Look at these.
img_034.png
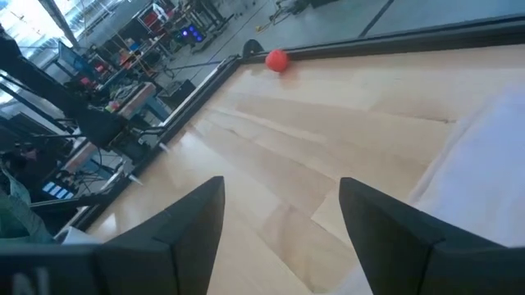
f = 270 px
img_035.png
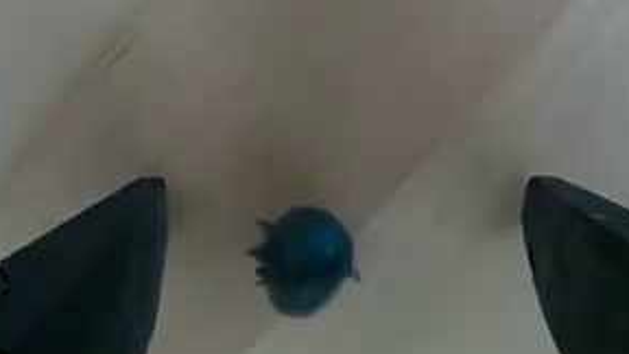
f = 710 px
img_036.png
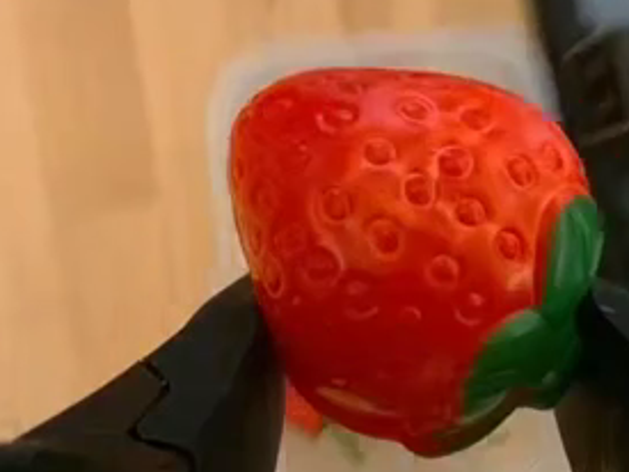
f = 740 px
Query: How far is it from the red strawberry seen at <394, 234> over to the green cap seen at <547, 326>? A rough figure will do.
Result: 20 millimeters.
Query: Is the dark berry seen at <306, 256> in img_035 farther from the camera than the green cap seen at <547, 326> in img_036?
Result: Yes.
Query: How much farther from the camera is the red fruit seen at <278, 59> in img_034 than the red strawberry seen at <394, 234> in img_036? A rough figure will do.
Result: 440 millimeters.
